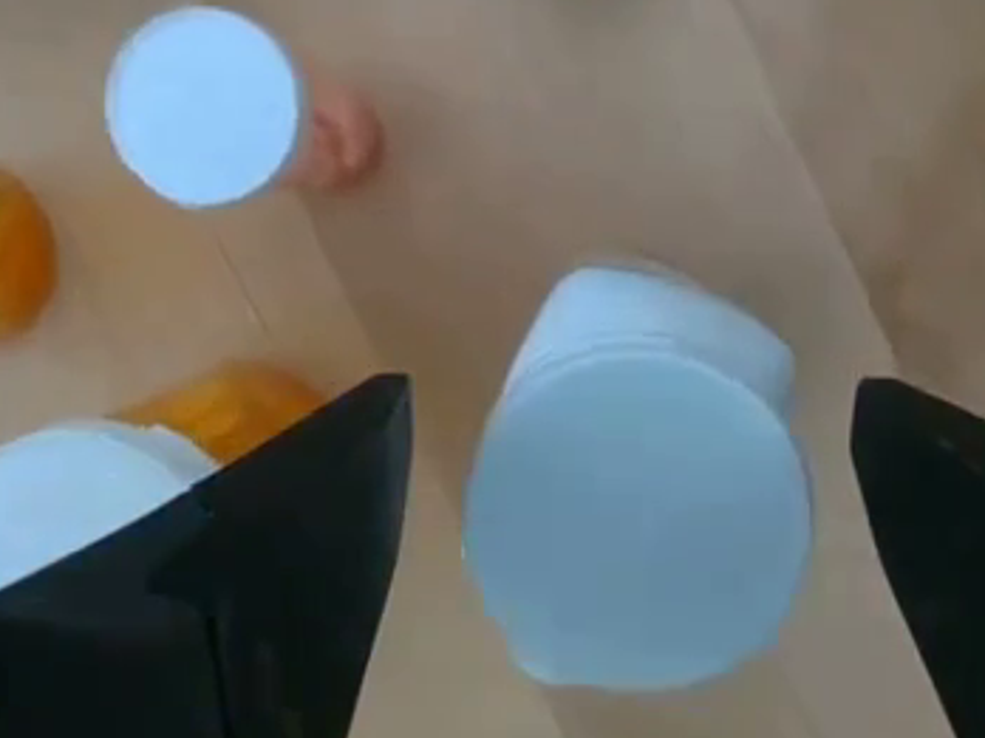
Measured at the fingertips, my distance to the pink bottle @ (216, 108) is 0.069 m.
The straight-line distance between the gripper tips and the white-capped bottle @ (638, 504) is 0.015 m.
